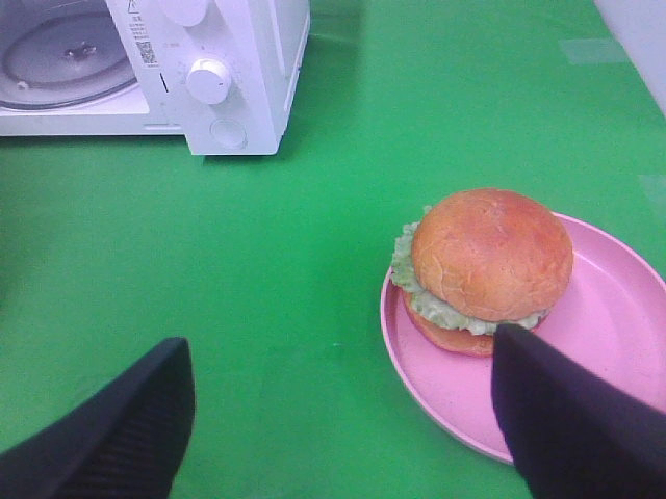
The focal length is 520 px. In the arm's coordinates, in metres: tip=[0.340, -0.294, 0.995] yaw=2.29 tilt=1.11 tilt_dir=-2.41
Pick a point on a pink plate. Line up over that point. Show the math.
Pink plate: at (614, 323)
Where the gripper would land: below the image
Gap right in the image ≈ 0.209 m
Gap up in the image ≈ 0.152 m
Image right, in the arm's axes = (cos(yaw), sin(yaw)) = (cos(2.29), sin(2.29)) = (-0.659, 0.752)
Image up, in the arm's axes = (-sin(yaw), cos(yaw)) = (-0.752, -0.659)
Move = gap right * image right + gap up * image up = 0.209 * (-0.659, 0.752) + 0.152 * (-0.752, -0.659) = (-0.252, 0.057) m
Target = tip + move = (0.340, -0.294) + (-0.252, 0.057) = (0.088, -0.237) m
Length of the move = sqrt((-0.252)^2 + 0.057^2) = 0.258 m
Lined up already (within 0.02 m)? 0.258 >= 0.02, so no
